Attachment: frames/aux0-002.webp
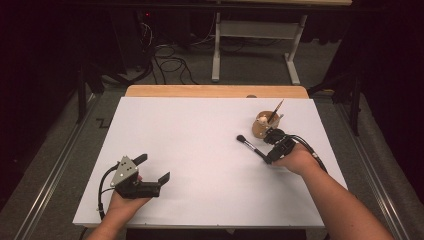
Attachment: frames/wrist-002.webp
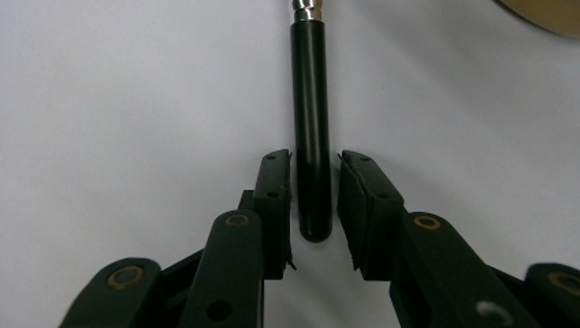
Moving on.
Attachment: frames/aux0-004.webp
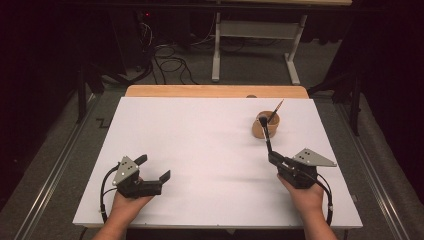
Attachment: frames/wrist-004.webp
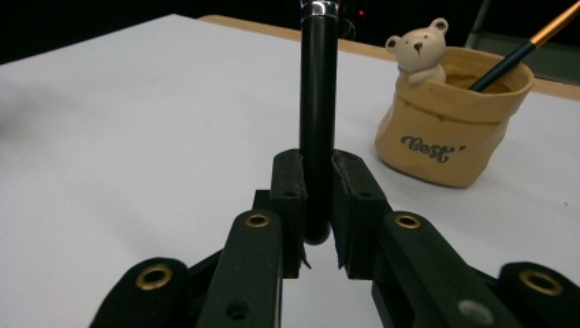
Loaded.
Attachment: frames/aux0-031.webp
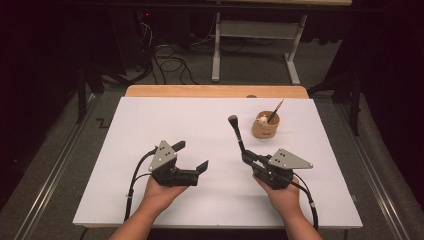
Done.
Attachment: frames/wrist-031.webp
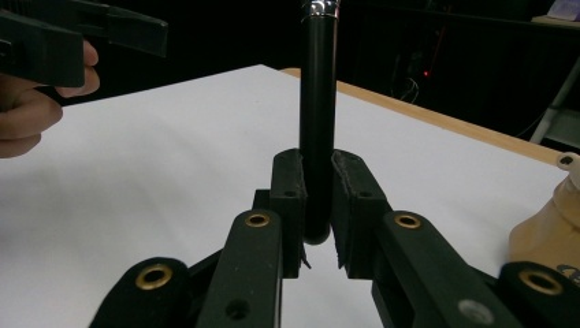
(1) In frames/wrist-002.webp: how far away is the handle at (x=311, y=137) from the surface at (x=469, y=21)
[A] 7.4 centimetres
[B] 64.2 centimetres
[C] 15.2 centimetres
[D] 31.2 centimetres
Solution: A
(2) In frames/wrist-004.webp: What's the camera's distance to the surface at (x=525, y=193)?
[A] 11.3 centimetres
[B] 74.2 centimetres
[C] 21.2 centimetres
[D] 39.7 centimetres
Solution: C
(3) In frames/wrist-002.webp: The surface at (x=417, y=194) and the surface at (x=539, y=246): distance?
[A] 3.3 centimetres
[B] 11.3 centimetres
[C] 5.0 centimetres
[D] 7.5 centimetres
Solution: C
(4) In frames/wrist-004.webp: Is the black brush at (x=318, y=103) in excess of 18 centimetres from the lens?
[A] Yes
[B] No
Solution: B
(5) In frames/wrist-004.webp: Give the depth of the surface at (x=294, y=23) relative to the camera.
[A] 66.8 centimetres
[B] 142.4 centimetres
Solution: B
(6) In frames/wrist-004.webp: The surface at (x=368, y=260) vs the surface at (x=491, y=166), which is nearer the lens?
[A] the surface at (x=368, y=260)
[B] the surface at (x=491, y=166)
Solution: A
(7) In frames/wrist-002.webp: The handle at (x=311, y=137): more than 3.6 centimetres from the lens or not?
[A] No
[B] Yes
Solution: B
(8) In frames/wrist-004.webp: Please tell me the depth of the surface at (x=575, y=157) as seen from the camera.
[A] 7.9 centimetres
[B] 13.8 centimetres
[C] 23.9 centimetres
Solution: C
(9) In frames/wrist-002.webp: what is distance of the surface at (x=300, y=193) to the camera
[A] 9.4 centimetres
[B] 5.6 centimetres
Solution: A
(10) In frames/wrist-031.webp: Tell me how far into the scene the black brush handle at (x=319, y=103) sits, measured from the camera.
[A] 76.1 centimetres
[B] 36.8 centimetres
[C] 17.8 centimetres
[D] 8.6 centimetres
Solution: D
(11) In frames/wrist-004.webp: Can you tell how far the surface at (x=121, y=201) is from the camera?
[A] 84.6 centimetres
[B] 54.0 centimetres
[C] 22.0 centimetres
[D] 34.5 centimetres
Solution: C
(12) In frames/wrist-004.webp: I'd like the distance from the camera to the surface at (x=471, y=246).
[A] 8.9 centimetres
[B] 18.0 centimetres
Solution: B
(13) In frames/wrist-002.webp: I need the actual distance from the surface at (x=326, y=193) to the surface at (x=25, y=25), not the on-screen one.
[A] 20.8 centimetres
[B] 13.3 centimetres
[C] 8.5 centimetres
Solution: B
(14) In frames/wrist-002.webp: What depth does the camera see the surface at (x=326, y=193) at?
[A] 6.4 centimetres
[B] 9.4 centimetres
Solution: B
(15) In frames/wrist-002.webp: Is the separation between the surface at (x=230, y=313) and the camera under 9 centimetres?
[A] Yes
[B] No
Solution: A
